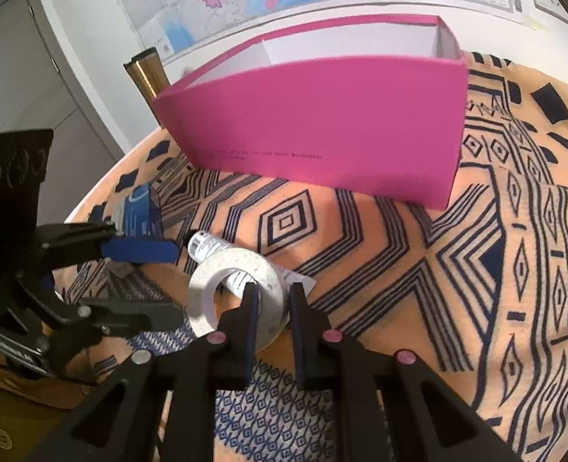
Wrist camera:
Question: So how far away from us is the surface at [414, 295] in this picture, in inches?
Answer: Somewhere near 4.8 in.

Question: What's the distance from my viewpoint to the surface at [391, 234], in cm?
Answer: Approximately 15.1 cm.

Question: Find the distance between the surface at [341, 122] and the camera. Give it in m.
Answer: I'd estimate 0.140 m.

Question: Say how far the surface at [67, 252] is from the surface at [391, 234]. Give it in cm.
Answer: approx 22.2 cm

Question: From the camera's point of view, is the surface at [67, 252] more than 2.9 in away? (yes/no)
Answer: Yes.

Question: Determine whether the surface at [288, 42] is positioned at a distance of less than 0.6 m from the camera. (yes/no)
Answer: Yes.

